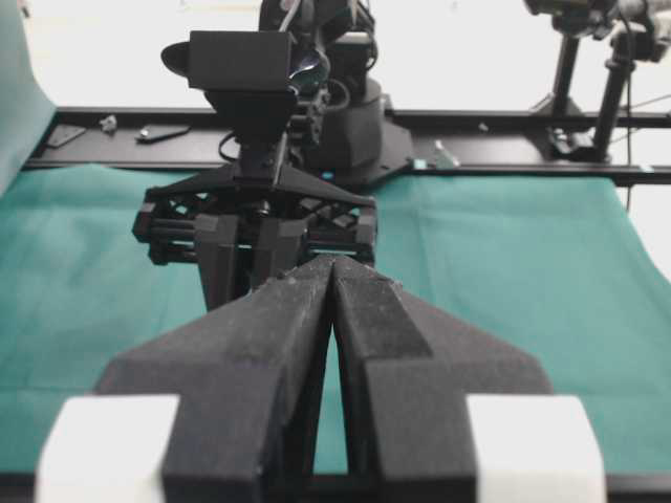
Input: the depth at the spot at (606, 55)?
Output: roughly 75.3 cm
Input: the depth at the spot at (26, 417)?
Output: roughly 42.2 cm
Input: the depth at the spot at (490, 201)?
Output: roughly 66.2 cm
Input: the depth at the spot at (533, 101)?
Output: roughly 83.8 cm
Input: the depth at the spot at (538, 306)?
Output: roughly 54.4 cm
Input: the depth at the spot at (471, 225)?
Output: roughly 62.9 cm
